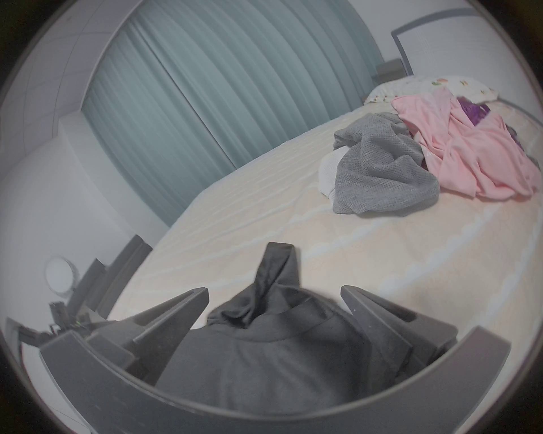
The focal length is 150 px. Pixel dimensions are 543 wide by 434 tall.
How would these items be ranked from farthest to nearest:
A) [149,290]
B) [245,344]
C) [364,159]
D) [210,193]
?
[210,193]
[149,290]
[364,159]
[245,344]

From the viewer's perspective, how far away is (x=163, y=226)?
84.70 inches

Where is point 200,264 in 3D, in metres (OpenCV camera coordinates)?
(-0.161, 0.109, 0.307)

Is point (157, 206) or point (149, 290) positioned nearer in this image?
point (149, 290)

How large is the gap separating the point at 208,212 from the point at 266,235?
0.43 metres

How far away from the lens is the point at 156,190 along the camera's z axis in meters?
1.76

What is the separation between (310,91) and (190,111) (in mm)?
1106

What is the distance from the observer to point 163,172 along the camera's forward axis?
1.57m

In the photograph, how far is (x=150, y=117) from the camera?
114.3 centimetres

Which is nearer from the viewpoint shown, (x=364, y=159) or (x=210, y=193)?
(x=364, y=159)

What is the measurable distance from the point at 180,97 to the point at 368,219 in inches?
68.94

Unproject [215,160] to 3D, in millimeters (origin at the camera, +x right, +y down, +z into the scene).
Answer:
(-572, -574, 1397)

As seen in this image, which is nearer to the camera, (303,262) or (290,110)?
(303,262)

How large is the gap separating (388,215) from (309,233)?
11.1cm

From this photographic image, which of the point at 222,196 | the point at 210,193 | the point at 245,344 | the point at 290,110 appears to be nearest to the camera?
the point at 245,344

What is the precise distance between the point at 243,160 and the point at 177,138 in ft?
2.60

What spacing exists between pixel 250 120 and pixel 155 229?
86.60 inches

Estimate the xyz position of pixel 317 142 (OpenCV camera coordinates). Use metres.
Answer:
(0.184, -0.298, 0.539)

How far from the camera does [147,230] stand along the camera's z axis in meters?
1.91

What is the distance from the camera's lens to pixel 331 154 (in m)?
0.26

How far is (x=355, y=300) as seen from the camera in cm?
7.1

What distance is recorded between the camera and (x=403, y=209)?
139mm

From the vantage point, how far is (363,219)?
175mm
